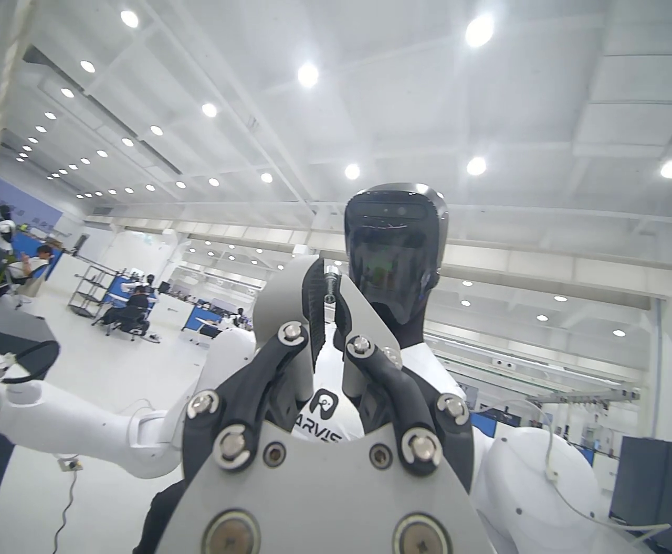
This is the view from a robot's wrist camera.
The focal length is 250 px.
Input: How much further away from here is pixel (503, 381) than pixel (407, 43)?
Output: Approximately 3.31 m
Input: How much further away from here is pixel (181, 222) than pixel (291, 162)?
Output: Approximately 2.66 m
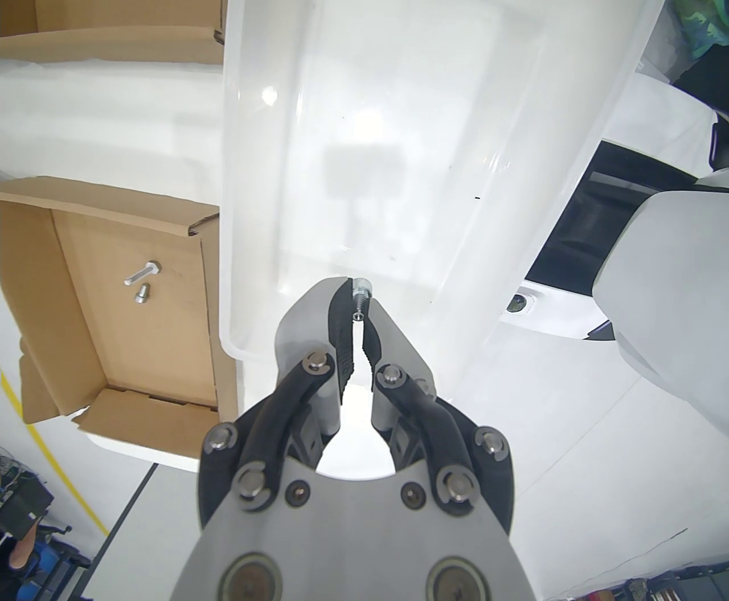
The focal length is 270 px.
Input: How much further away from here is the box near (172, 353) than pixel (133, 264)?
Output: Approximately 0.06 m
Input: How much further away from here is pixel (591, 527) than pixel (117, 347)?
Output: Approximately 1.51 m
